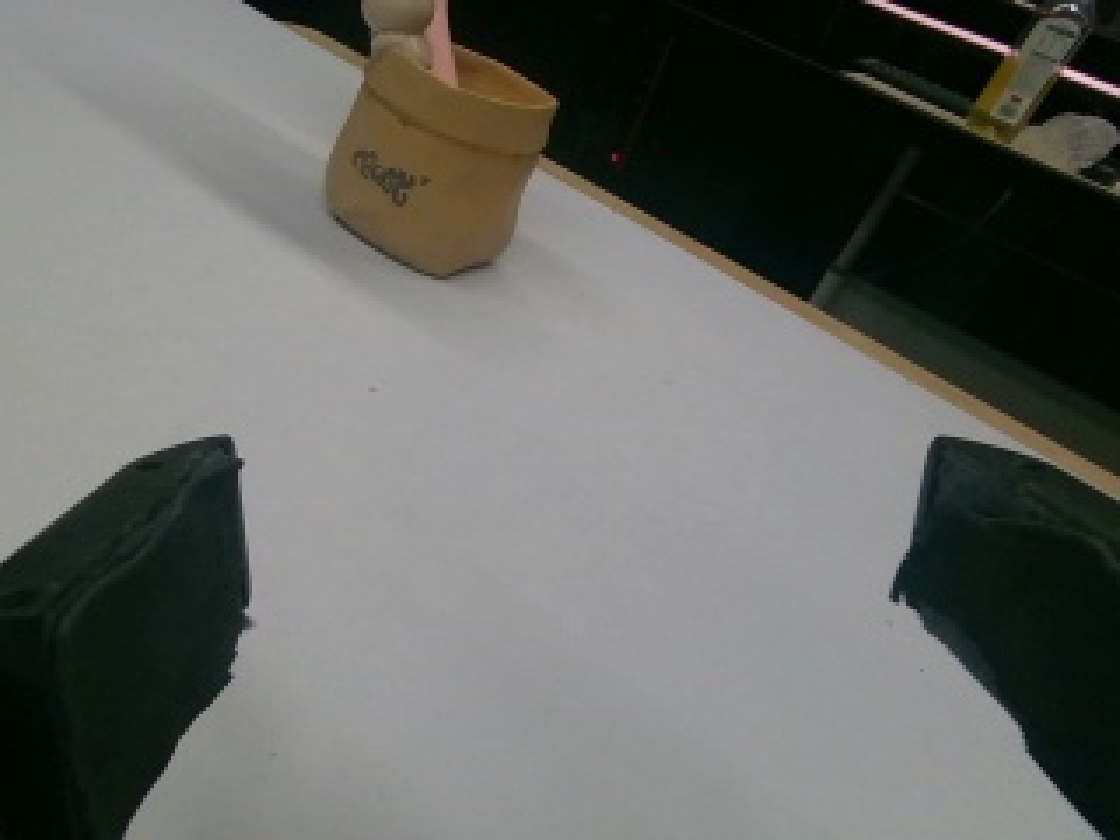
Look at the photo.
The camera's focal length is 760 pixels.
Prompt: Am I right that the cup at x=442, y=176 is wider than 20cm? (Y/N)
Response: N

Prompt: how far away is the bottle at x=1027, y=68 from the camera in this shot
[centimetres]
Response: 106cm

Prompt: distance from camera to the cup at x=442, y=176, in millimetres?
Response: 296mm

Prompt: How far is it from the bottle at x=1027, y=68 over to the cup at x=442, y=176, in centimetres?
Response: 114cm

